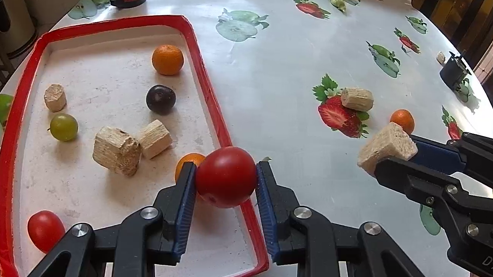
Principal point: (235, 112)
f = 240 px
(1) pos of the green grape relative to cam, x right, y down, z forward, in mm
Solution: (-143, 17, 174)
(2) I need the 3D location of the dark plum in the camera's coordinate frame (x right, y down, z forward). What is it in mm?
Solution: (-59, -7, 211)
